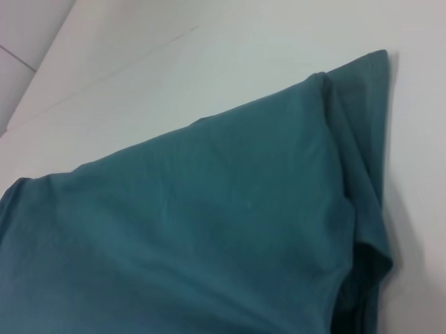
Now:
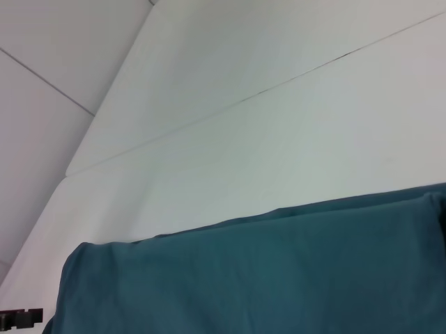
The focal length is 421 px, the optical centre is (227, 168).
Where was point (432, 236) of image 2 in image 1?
[313, 106]
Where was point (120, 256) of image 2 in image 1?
[57, 185]
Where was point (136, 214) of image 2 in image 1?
[74, 149]
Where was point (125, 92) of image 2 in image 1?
[67, 46]
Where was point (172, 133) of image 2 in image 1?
[110, 74]
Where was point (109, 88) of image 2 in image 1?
[52, 45]
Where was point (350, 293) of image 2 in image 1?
[249, 164]
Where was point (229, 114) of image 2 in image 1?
[163, 49]
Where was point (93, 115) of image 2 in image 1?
[34, 70]
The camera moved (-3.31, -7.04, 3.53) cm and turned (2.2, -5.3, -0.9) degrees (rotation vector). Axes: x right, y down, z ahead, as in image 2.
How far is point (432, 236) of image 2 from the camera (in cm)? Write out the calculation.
Same point in image 1: (313, 106)
Lens distortion: small
With the camera's turn undone = (313, 106) rotated by (-2.2, 5.3, 0.9) degrees = (355, 123)
Shift in y = 123 − 236 = -113 px
Pixels from centre = 123 − 168 = -45 px
Depth = (focal length × move down − pixels from centre × move ahead) ÷ shift = (421 × (-7.04) − (-45) × 3.53) ÷ (-113) = (-2963.84 − (-158.85)) ÷ (-113) = -2804.99 ÷ (-113) = 24.8 cm
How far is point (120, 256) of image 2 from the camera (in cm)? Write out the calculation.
Same point in image 1: (57, 185)
Lens distortion: small
With the camera's turn undone = (57, 185) rotated by (-2.2, 5.3, 0.9) degrees = (100, 198)
Shift in y = 198 − 256 = -58 px
Pixels from centre = 198 − 168 = 30 px
Depth = (focal length × move down − pixels from centre × move ahead) ÷ shift = (421 × (-7.04) − 30 × 3.53) ÷ (-58) = (-2963.84 − 105.9) ÷ (-58) = -3069.74 ÷ (-58) = 52.9 cm
